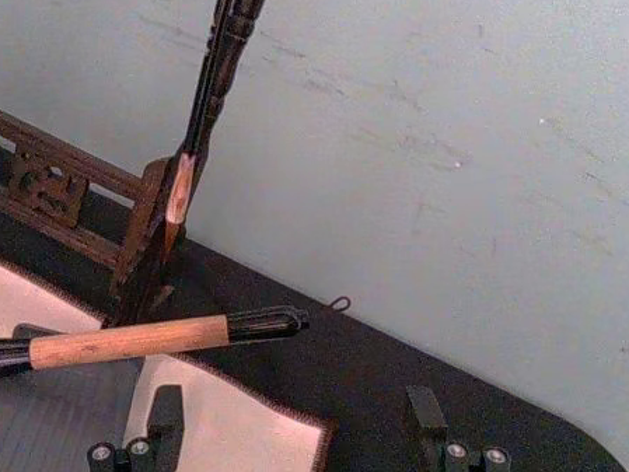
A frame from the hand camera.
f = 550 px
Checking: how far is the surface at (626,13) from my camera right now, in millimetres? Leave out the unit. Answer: 367
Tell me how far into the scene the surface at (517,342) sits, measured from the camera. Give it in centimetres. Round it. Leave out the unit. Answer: 47
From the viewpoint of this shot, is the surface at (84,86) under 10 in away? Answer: no
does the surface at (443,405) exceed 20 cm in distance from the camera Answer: yes
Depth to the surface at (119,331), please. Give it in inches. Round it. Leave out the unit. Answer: 9
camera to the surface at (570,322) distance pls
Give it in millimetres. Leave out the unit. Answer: 451
